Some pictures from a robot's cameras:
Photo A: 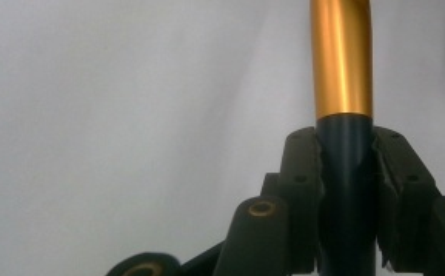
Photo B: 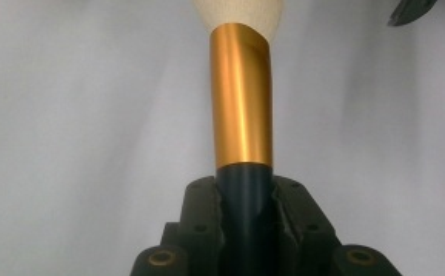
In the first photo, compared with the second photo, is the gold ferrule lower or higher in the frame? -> higher
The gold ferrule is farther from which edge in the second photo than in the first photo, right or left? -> right
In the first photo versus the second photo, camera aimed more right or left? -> left
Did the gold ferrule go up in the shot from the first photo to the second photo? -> no
